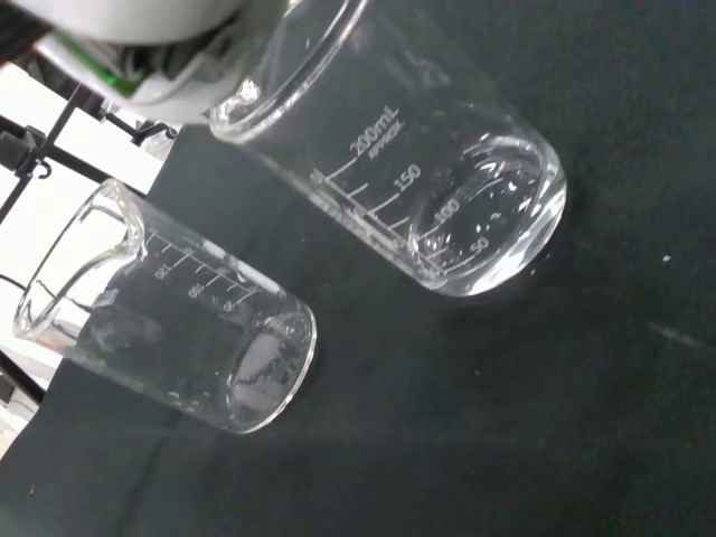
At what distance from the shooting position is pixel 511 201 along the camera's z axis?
0.208 metres

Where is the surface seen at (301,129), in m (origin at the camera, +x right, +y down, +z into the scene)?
(-0.016, -0.037, 0.178)

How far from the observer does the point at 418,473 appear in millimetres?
205

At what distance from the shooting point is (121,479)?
34.5 centimetres

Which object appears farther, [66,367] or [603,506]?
[66,367]

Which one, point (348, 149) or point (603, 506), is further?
point (348, 149)

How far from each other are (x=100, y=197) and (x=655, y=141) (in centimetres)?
19.5

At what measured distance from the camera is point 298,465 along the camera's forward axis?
249 mm

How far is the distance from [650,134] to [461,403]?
0.330ft

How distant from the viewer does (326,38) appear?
0.545 ft

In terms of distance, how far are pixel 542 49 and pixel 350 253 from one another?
11.5 cm

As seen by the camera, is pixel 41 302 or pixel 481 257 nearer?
pixel 481 257

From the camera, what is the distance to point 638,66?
23.1 centimetres

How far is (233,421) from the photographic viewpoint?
0.274 meters

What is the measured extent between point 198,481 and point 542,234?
17.8 centimetres

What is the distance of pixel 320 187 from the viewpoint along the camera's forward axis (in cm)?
19.6

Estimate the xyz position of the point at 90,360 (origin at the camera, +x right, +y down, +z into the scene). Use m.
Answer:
(-0.095, 0.032, 0.242)
